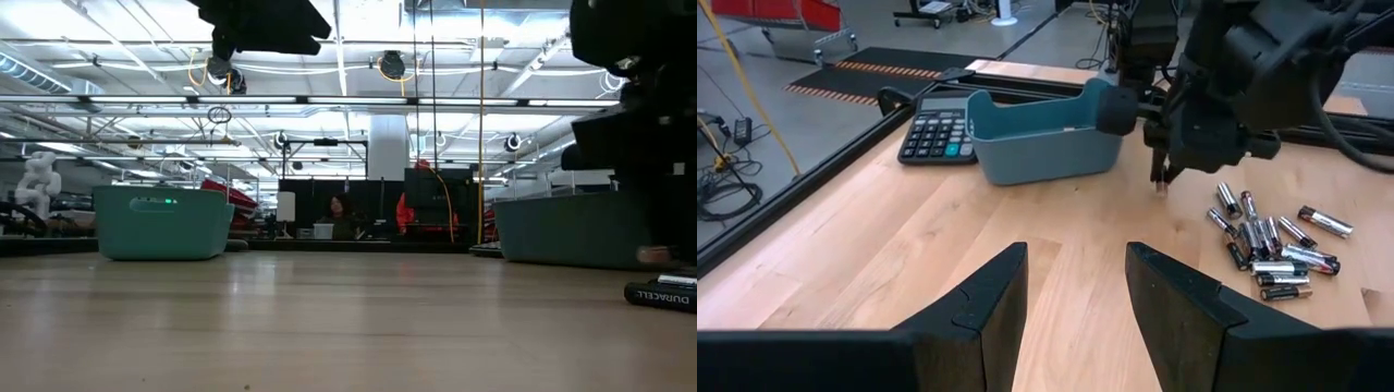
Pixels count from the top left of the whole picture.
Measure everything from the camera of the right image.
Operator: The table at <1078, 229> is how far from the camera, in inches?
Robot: 15.8 in, roughly.
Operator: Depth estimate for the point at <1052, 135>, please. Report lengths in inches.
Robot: Looks like 16.2 in.
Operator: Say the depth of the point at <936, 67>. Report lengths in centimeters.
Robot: It's about 322.0 cm away.
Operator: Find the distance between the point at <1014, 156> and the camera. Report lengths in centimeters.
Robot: Around 42.4 cm.
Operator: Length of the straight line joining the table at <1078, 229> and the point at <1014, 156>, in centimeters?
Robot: My estimate is 11.6 cm.
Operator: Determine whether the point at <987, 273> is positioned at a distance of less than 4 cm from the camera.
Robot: no
